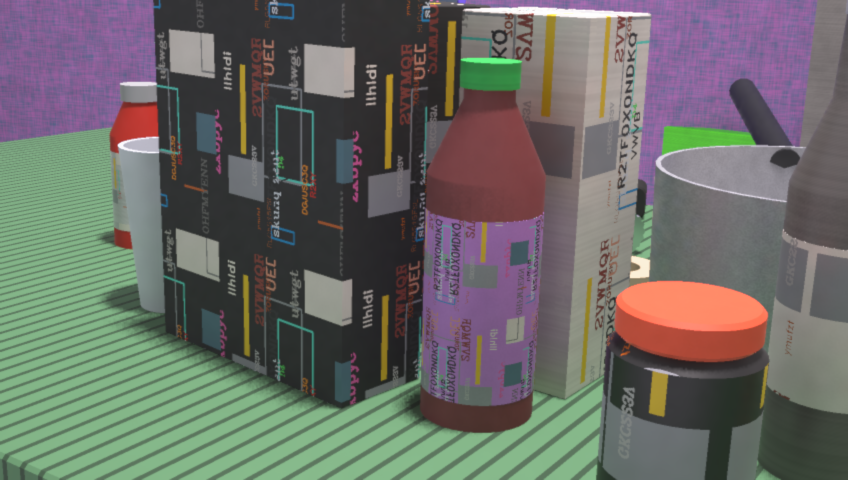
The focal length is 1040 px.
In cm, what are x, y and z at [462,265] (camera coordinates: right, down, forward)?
(1.9, 1.2, 50.8)

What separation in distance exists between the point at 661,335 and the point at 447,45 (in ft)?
0.90

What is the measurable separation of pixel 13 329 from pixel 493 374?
0.32 m

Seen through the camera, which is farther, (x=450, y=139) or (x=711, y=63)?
(x=711, y=63)

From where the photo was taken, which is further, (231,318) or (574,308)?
(231,318)

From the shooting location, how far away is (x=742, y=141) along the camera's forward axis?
3.01 meters

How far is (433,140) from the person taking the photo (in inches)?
24.42

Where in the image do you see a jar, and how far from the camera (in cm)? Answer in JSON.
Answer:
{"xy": [683, 384], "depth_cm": 39.2}

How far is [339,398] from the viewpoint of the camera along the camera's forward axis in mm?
551

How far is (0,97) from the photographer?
3377 millimetres

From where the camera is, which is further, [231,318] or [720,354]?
[231,318]

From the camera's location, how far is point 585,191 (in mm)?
548

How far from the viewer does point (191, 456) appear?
495 millimetres

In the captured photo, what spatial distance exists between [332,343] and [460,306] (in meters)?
0.08

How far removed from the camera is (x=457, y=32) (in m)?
0.61

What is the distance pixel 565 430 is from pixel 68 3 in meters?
3.10

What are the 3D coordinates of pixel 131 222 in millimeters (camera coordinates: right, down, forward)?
(-193, -12, 684)

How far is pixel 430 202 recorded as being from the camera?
1.697 ft
